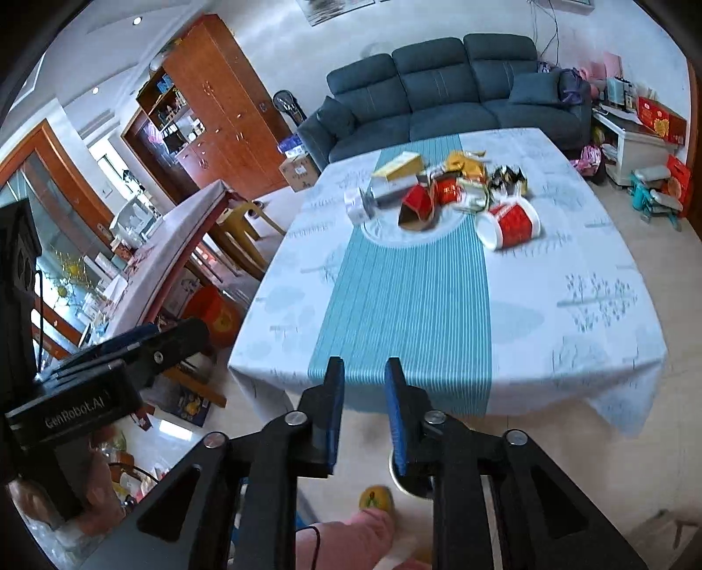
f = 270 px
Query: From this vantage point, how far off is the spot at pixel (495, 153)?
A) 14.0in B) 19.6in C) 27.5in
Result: B
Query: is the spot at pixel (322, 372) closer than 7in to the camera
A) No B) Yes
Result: A
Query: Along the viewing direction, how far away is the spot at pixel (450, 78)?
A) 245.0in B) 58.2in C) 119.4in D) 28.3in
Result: B
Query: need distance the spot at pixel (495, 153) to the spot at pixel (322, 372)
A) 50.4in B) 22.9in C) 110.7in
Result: B
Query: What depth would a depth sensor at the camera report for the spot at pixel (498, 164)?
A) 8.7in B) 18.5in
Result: B
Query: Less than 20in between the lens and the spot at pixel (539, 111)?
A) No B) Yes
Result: A
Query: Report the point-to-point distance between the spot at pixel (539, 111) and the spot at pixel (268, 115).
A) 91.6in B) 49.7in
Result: A
